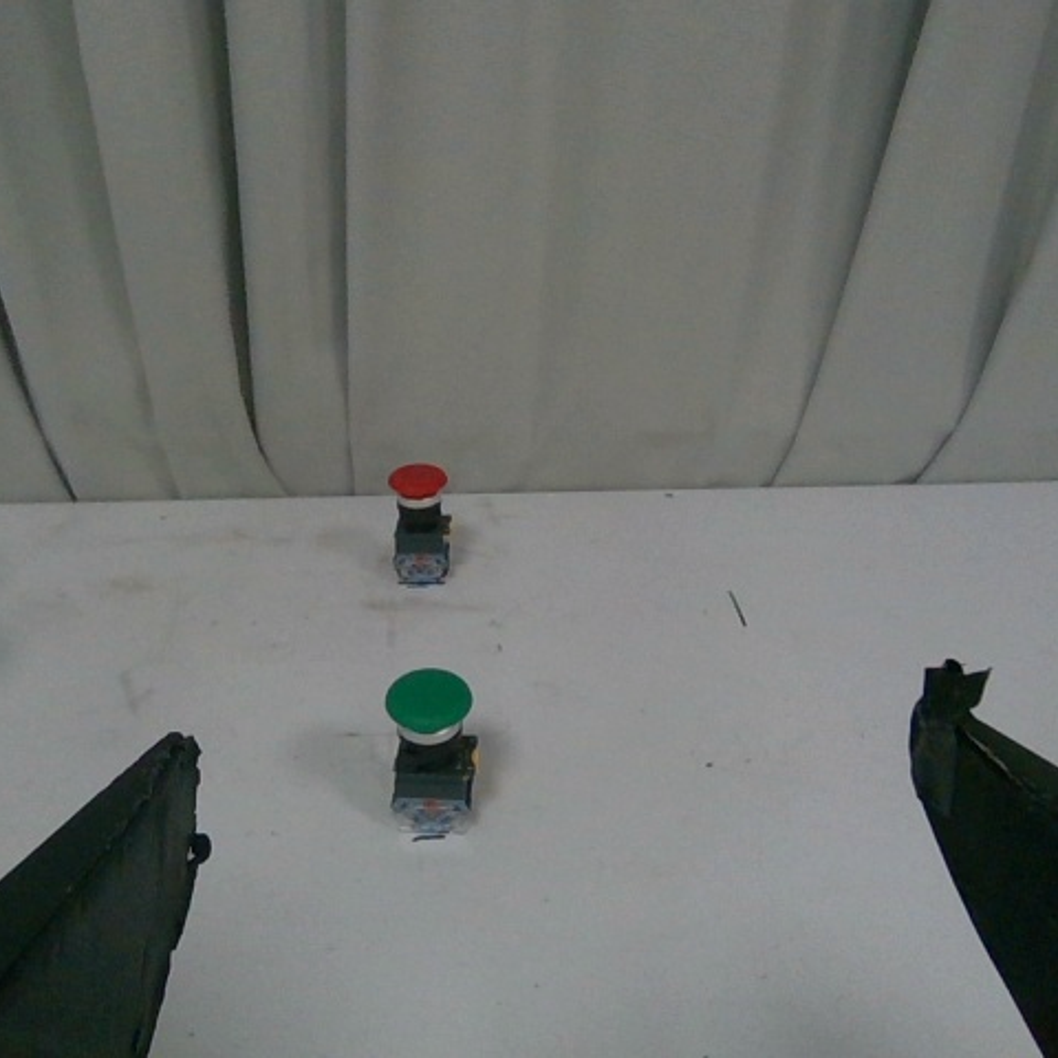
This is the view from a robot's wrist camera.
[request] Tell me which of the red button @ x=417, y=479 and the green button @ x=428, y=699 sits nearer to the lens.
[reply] Should be the green button.
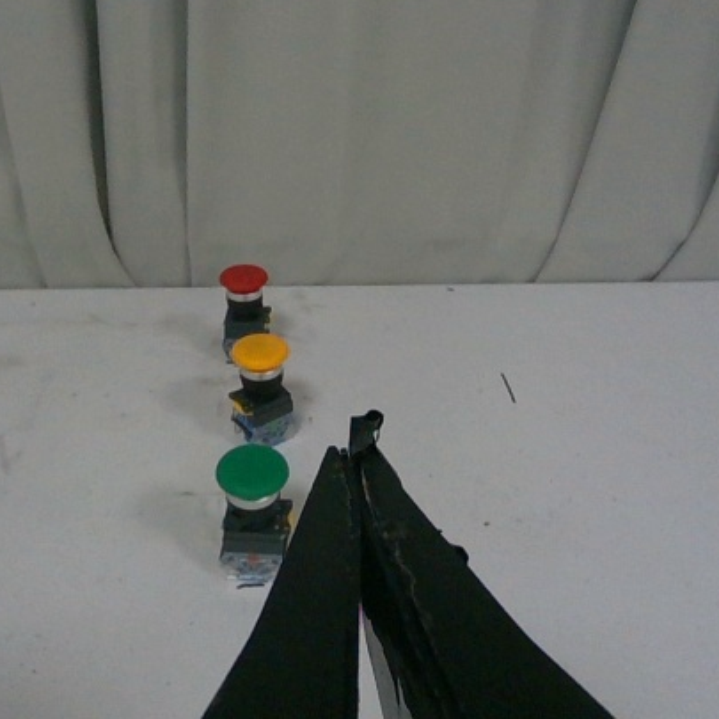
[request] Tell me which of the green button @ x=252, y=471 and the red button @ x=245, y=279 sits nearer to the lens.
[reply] Should be the green button.
